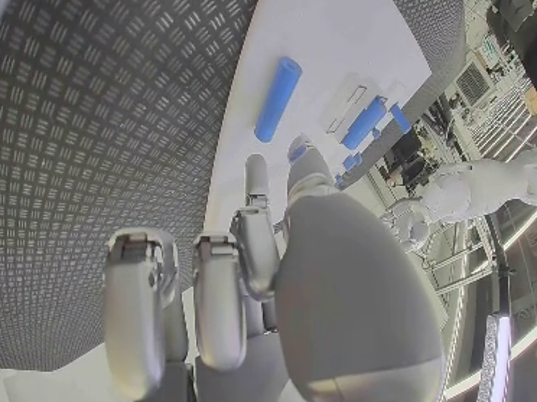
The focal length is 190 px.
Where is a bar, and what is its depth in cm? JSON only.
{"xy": [277, 100], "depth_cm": 11.2}
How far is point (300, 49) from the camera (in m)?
0.108
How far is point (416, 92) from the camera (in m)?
0.326
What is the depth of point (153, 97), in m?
0.076
